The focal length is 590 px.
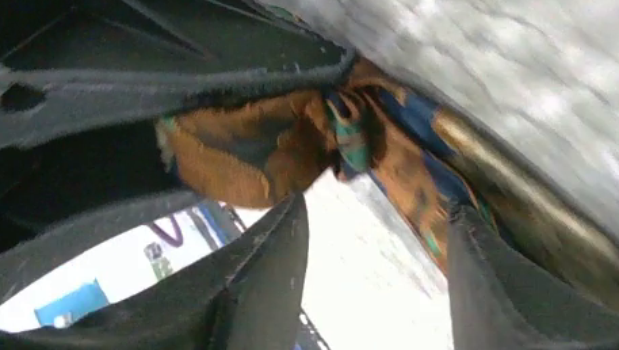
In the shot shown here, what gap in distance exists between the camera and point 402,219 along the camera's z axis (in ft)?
0.619

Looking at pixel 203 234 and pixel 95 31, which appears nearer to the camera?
pixel 95 31

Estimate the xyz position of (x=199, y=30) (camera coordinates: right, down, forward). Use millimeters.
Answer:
(-29, -39, 164)

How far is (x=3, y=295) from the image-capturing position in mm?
179

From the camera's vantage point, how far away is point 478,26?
11.9 centimetres

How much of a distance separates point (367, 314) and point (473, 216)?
155 mm

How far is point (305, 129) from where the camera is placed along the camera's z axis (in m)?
0.167

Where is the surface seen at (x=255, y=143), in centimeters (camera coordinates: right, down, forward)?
(-1.4, -0.9, 16.2)

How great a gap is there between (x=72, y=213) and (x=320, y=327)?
0.202 metres

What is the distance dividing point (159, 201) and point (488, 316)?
127 mm

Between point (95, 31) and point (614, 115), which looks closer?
point (614, 115)

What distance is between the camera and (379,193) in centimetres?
19.8

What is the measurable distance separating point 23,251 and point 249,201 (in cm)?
6.2

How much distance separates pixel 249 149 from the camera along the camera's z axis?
0.162 meters

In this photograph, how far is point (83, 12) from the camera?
0.167m

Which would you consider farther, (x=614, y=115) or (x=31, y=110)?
(x=31, y=110)

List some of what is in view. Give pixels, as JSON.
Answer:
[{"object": "tie", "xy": [398, 148]}]

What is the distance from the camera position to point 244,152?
163 mm
